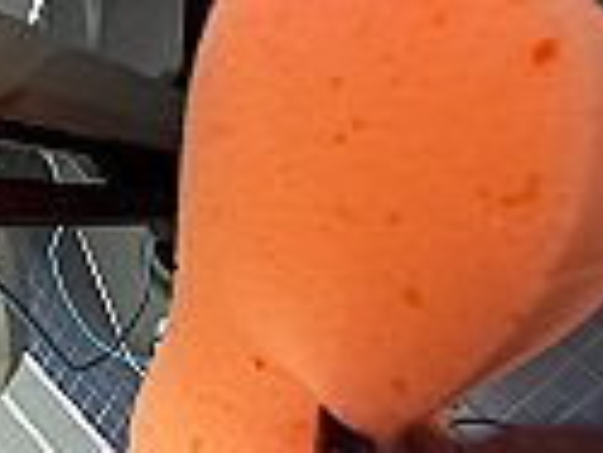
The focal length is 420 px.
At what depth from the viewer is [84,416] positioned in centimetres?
104.4

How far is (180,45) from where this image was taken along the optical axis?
1.511ft

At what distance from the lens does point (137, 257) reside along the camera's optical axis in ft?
1.600

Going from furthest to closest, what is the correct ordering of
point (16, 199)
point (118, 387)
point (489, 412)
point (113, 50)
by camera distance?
1. point (118, 387)
2. point (489, 412)
3. point (113, 50)
4. point (16, 199)

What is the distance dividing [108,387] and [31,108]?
1004 millimetres

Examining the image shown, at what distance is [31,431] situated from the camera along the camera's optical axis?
3.206 ft

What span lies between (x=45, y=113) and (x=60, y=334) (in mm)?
980

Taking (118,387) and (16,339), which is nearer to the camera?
(16,339)

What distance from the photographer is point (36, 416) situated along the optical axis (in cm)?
99.9

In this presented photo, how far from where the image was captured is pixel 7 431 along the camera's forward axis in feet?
3.136

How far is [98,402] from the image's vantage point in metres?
1.005

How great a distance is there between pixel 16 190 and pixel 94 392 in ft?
3.373

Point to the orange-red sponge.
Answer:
[407, 204]

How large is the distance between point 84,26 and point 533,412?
0.832 metres

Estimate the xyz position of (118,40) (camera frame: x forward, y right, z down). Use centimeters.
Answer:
(49.7, -22.0, -22.3)

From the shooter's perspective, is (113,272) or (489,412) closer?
(113,272)

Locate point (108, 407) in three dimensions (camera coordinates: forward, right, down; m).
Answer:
(0.998, -0.470, 0.441)

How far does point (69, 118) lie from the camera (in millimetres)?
167
